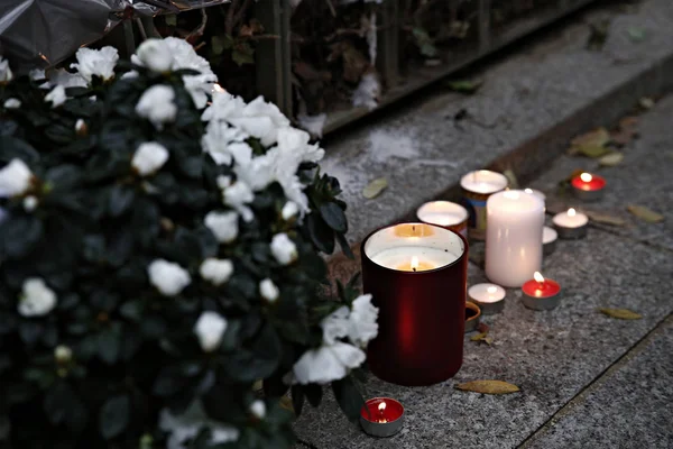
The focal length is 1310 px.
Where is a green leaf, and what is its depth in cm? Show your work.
Location: (114, 417)
Opposite edges: (104, 438), (123, 395)
Size in pixels = sqrt((123 - 104)**2 + (438 - 395)**2) = 47 px
True size ~ 3.3 cm
Depth = focal length * true size / size in pixels = 1310 * 3.3 / 47 = 92.0 cm
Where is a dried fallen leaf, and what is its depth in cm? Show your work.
Location: (488, 387)
Opposite edges: (455, 385), (518, 387)
Size in pixels = sqrt((518 - 455)**2 + (387 - 385)**2) = 63 px
True size ~ 5.9 cm
Depth = focal length * true size / size in pixels = 1310 * 5.9 / 63 = 122.7 cm
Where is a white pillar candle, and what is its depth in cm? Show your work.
Location: (514, 237)
Opposite edges: (509, 286), (517, 190)
Size in pixels = sqrt((517 - 509)**2 + (286 - 190)**2) = 96 px
True size ~ 10.1 cm
Depth = focal length * true size / size in pixels = 1310 * 10.1 / 96 = 137.8 cm
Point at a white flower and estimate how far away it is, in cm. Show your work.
Location: (328, 364)
Opposite edges: (294, 374), (363, 353)
Size in pixels = sqrt((363 - 294)**2 + (374 - 353)**2) = 72 px
True size ~ 5.6 cm
Depth = focal length * true size / size in pixels = 1310 * 5.6 / 72 = 101.9 cm
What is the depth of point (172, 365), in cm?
92.5
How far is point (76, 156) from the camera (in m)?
0.983
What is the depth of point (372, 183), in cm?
145.7
